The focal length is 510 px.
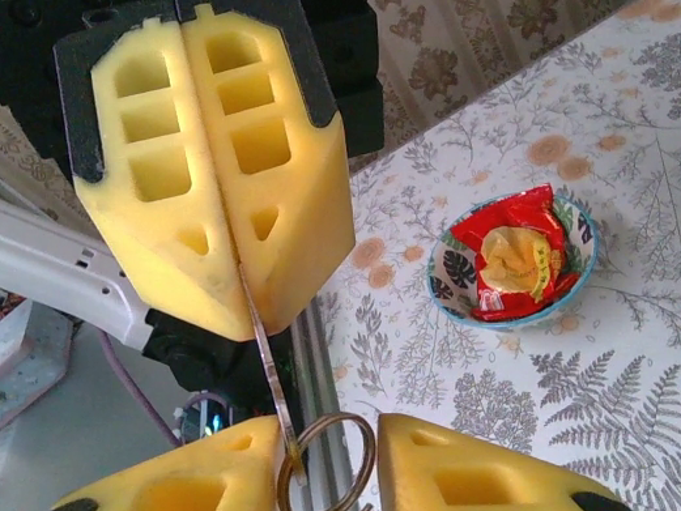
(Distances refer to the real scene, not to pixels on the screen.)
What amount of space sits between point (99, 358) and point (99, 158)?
697 mm

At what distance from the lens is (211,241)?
3.36 inches

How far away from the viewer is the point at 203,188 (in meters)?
0.089

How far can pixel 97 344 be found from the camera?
730mm

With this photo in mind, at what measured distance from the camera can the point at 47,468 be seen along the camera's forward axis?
60.8 centimetres

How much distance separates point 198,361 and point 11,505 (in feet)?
1.373

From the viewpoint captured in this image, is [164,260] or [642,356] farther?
[642,356]

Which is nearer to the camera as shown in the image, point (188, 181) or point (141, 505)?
point (141, 505)

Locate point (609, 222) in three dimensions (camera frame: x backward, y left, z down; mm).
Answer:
(-411, -215, -26)

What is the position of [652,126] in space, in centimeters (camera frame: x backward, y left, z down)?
(-44.7, -27.3, -11.3)

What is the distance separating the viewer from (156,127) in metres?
0.098

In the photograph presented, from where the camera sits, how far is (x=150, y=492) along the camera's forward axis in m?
0.068

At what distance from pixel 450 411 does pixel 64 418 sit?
0.530 metres

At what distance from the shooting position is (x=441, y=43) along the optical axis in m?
0.642

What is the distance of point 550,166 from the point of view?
1.577ft

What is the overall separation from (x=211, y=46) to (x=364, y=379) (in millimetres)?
374

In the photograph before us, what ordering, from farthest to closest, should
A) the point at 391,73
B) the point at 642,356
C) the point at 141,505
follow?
1. the point at 391,73
2. the point at 642,356
3. the point at 141,505

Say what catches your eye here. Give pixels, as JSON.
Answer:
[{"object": "thin metal key", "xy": [271, 373]}]
